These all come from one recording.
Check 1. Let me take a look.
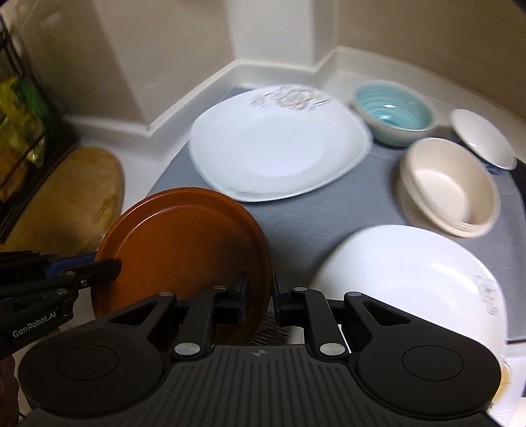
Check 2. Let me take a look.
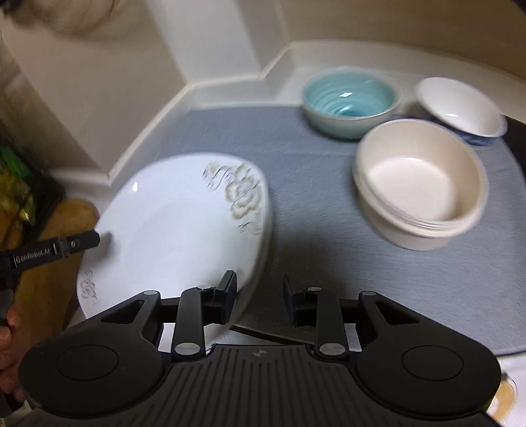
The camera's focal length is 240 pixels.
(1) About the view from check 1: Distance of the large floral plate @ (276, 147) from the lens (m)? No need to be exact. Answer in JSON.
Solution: {"estimate_m": 0.32}
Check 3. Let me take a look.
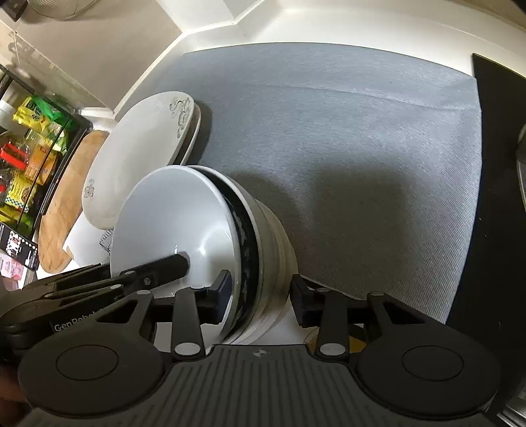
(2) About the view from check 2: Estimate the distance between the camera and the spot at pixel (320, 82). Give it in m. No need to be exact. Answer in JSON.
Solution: {"estimate_m": 0.27}
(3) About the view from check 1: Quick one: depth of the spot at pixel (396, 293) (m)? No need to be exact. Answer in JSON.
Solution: {"estimate_m": 0.19}
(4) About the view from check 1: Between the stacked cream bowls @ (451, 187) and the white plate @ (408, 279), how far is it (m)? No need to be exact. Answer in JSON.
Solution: {"estimate_m": 0.15}
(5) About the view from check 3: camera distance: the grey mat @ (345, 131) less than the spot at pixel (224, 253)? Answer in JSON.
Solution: {"estimate": false}
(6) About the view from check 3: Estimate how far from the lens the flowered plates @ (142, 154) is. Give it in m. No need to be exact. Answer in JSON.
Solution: {"estimate_m": 0.32}
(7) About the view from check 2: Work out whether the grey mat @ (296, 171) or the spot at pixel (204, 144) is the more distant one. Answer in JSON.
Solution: {"estimate": "spot at pixel (204, 144)"}
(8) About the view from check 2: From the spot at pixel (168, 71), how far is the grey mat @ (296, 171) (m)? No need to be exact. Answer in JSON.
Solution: {"estimate_m": 0.28}
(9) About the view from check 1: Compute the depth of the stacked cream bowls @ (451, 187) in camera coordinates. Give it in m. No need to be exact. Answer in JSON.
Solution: {"estimate_m": 0.24}
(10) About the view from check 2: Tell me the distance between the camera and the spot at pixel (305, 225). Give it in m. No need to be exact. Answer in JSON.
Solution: {"estimate_m": 0.23}
